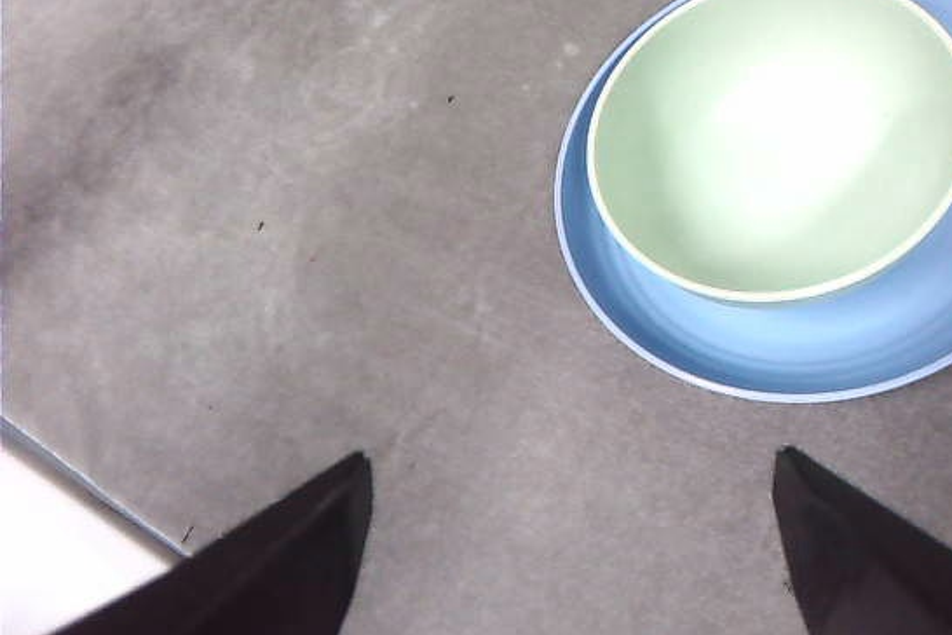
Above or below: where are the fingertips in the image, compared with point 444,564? above
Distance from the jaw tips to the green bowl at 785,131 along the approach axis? 24.3 centimetres
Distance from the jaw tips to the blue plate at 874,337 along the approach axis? 16.9 centimetres
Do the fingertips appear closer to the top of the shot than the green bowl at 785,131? no
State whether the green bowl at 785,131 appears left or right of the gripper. right
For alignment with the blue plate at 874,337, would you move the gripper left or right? right
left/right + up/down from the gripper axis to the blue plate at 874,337 11.5 centimetres to the right and 5.5 centimetres down
